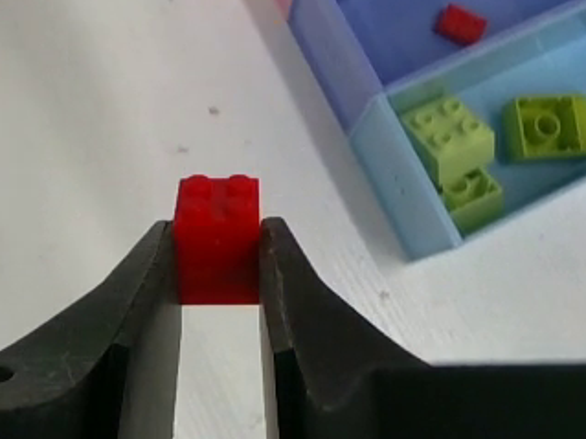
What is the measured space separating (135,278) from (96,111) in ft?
0.94

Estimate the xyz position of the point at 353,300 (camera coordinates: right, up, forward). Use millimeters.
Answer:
(30, -40, 373)

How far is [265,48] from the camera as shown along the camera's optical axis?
0.39m

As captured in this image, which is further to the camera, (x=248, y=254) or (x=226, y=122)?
(x=226, y=122)

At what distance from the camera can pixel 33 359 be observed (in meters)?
0.08

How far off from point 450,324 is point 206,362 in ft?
1.01

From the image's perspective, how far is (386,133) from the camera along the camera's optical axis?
1.059 ft

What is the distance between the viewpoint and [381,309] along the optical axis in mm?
374

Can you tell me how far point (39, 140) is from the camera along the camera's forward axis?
36.7 cm

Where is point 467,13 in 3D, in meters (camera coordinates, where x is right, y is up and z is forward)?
(0.094, 0.112, 0.390)

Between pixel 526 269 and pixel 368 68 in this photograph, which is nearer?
pixel 368 68

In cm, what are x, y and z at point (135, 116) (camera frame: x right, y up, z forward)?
(-8.3, 5.4, 37.5)

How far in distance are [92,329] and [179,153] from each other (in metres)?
0.29

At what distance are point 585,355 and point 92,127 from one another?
10.88 inches

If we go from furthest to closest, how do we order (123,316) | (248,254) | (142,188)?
(142,188) > (248,254) > (123,316)

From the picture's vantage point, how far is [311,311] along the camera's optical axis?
97mm

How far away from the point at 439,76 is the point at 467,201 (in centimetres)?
6.7

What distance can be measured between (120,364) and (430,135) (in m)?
0.29

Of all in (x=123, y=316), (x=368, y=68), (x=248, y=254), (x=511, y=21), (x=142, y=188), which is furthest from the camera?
(x=511, y=21)

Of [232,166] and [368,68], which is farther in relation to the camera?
[232,166]

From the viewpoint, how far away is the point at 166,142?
1.230ft

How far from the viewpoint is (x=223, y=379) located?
0.07 meters

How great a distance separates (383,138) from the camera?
32.9 centimetres
